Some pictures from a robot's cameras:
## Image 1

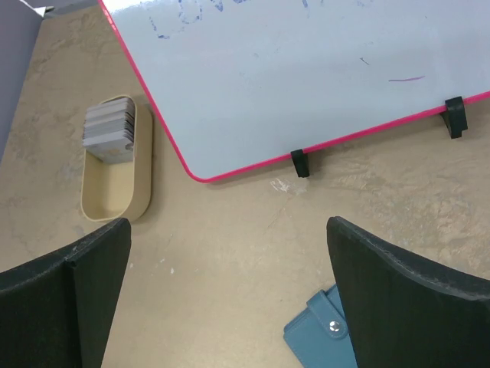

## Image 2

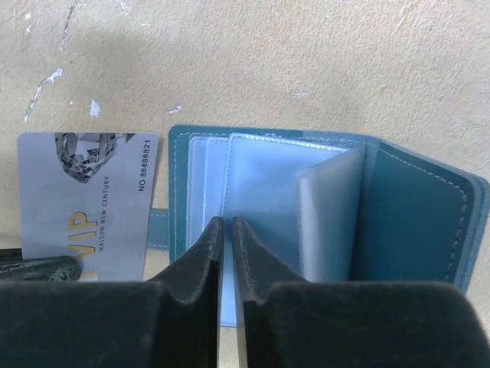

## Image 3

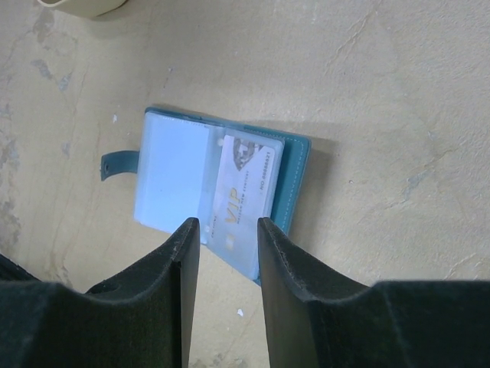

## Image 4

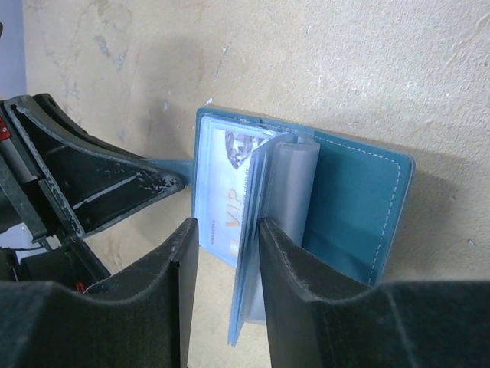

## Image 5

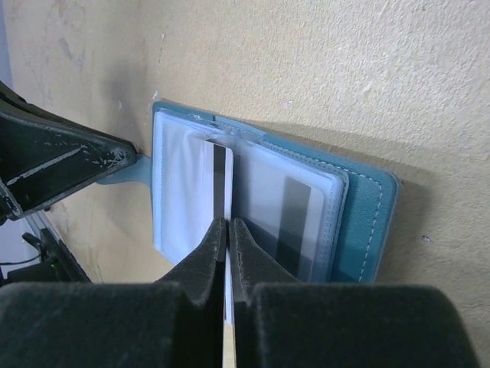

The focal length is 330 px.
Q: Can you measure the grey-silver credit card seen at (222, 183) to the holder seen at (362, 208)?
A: 6.6 cm
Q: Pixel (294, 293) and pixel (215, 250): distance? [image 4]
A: 17.3 cm
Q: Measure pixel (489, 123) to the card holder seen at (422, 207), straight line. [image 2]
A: 6.8 cm
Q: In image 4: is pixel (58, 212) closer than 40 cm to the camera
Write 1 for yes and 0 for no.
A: 1
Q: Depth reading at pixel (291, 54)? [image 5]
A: 13.3 cm
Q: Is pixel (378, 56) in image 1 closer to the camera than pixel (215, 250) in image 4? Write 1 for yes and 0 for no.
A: 0
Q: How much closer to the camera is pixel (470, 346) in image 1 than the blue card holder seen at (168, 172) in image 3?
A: 20.7 cm
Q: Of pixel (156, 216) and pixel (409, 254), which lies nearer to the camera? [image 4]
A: pixel (409, 254)
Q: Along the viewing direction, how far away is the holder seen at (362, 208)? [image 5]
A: 11.4 cm
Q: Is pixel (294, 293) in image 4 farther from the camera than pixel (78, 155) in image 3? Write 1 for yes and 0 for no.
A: 0
